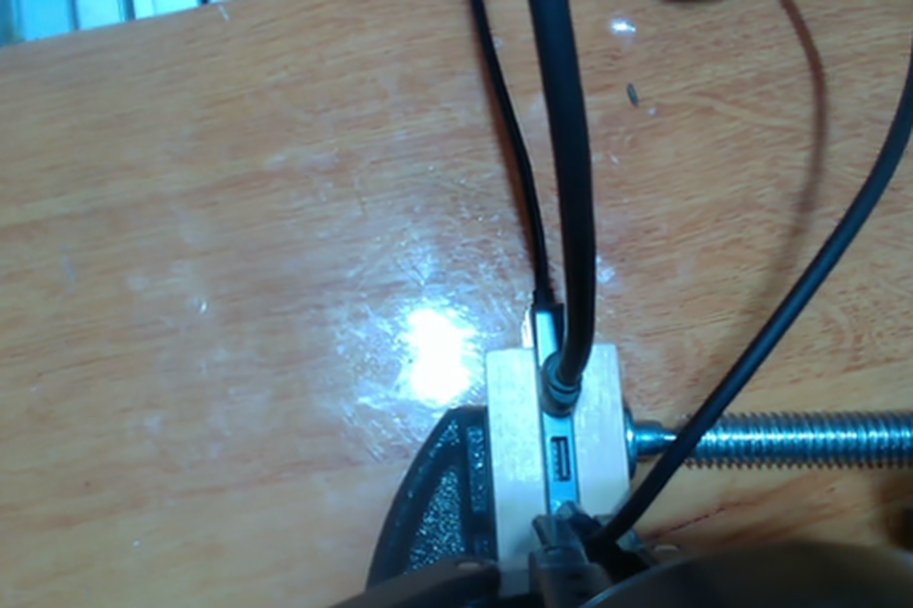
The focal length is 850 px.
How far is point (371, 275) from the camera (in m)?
0.28
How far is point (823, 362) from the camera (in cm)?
26.7
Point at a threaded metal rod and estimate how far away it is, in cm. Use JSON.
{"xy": [827, 439], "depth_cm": 24.6}
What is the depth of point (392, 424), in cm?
27.1
